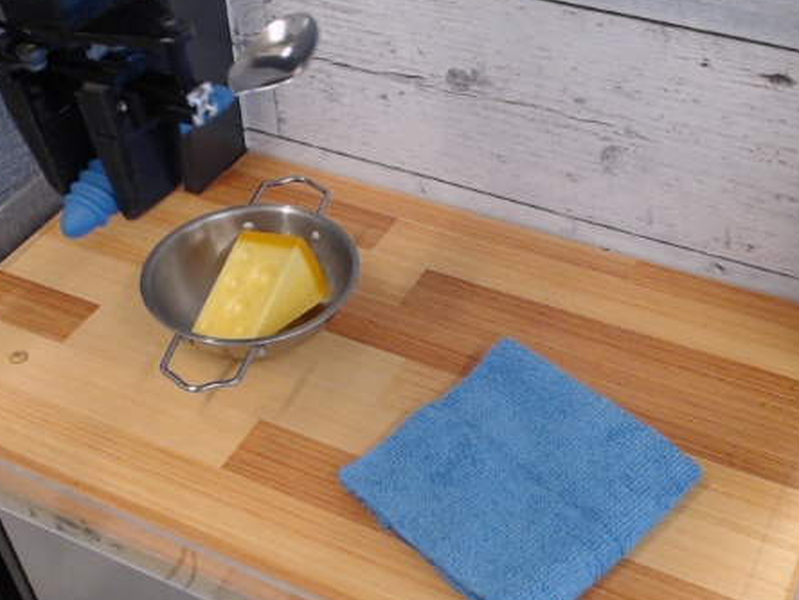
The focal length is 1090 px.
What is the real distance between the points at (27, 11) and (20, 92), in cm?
3.1
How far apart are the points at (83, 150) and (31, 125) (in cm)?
2.3
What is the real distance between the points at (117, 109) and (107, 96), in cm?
0.5
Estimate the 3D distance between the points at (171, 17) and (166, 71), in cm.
2.3
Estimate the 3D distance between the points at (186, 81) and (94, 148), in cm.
7.3
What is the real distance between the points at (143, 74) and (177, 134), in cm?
2.8
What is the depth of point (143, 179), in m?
0.352
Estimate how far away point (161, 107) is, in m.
0.332
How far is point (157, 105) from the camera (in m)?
0.332
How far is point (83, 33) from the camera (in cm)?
32.3
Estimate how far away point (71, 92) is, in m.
0.352
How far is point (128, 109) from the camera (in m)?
0.334
